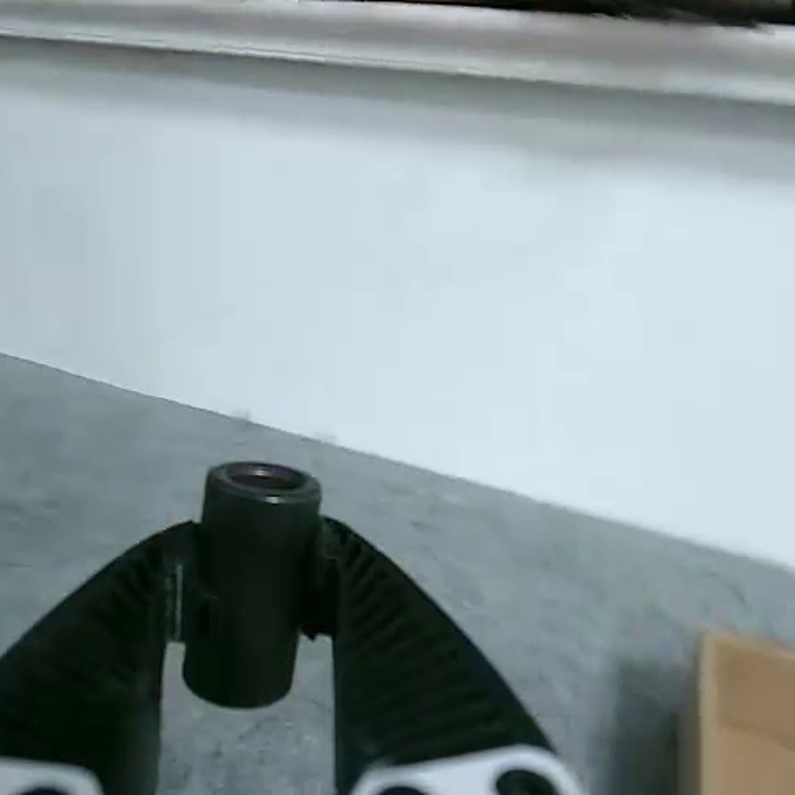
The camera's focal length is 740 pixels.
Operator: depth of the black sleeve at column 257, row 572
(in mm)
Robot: 112 mm.
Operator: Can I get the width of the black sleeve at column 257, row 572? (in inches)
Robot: 0.8 in.
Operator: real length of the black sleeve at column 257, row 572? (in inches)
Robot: 1.5 in.
